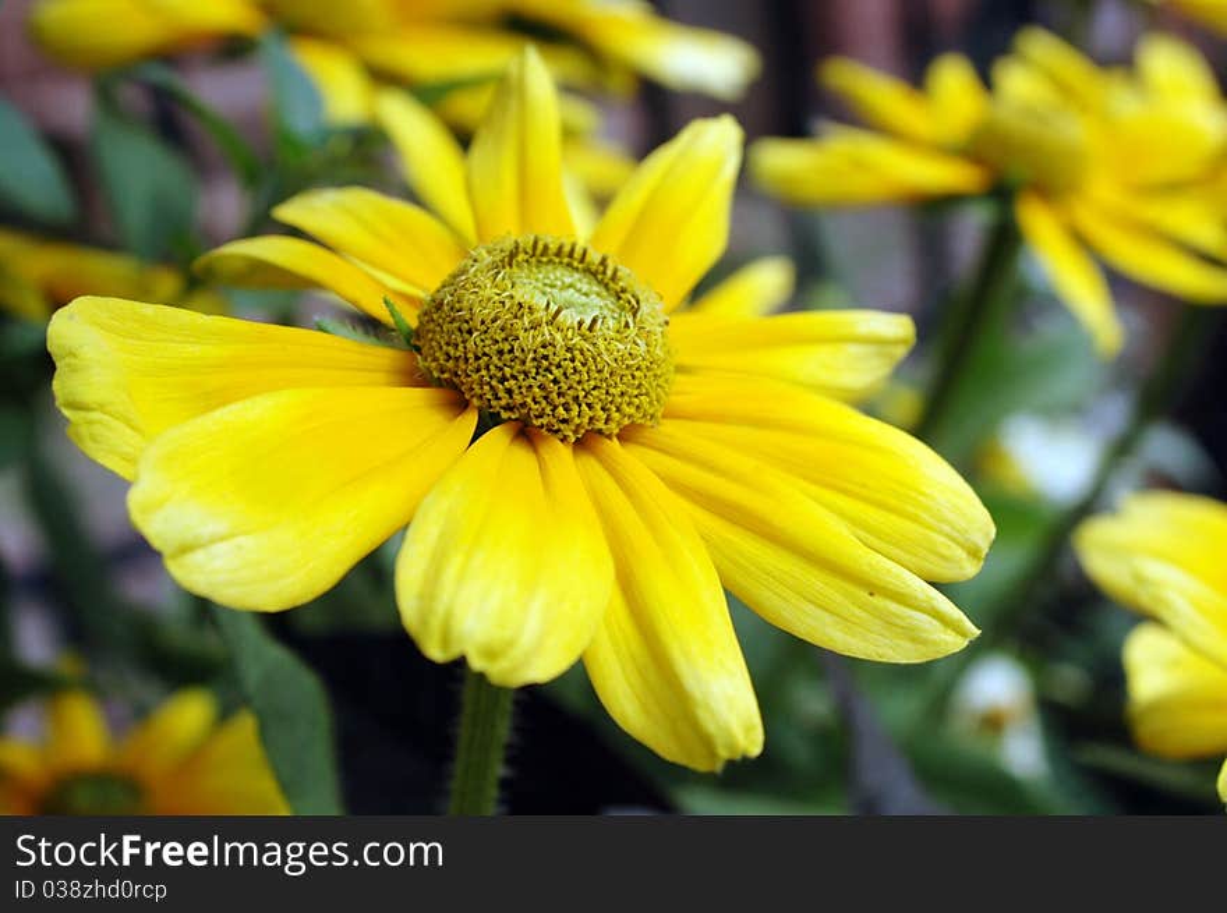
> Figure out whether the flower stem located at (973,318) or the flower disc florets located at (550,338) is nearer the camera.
flower disc florets
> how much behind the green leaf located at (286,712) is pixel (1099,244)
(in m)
0.09
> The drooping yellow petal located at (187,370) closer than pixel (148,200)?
yes
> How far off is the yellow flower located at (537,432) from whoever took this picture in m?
0.18
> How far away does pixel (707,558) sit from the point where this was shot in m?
0.17
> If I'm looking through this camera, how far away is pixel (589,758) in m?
0.22
